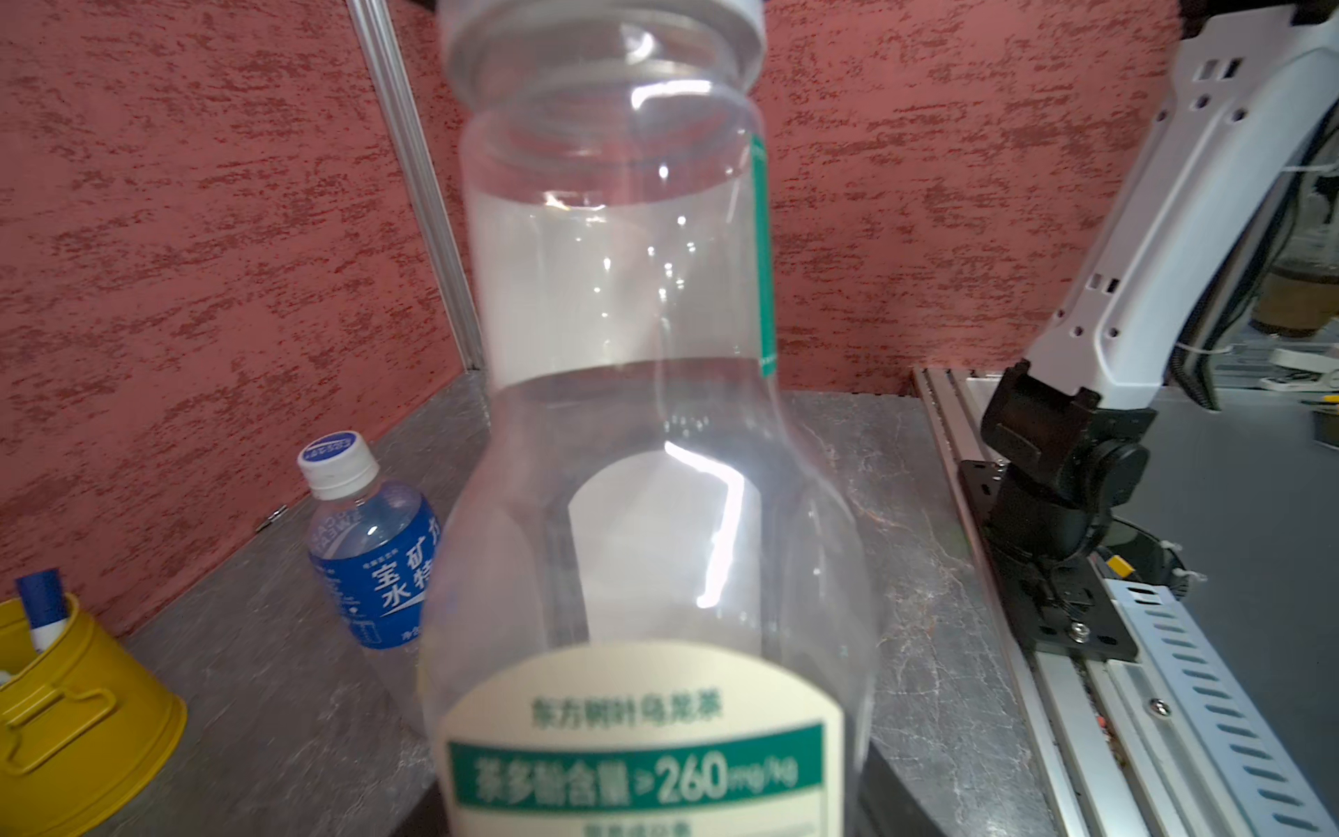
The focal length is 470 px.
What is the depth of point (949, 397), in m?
0.615
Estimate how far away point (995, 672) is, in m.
0.330
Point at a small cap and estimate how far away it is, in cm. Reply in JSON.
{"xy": [337, 463], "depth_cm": 23.8}
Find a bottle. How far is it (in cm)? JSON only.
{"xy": [374, 530], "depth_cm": 25.1}
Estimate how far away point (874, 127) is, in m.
0.555
